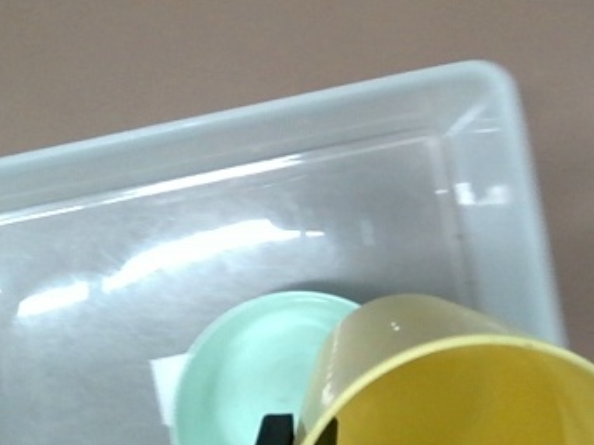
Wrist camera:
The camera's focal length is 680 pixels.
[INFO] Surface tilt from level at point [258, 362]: 2°
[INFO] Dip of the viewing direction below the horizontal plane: 87°
